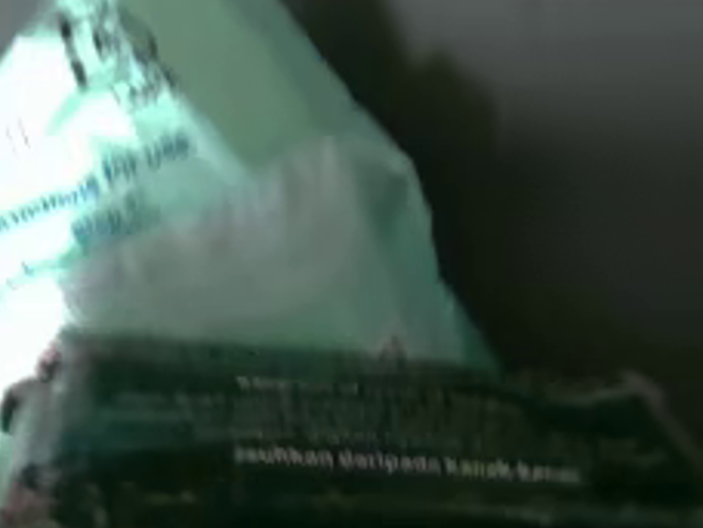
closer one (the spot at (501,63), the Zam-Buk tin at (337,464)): The Zam-Buk tin at (337,464).
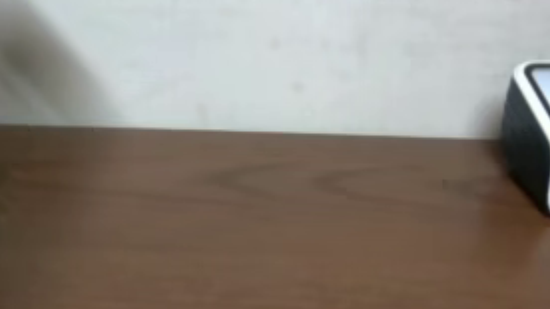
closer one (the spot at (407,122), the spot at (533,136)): The spot at (533,136).
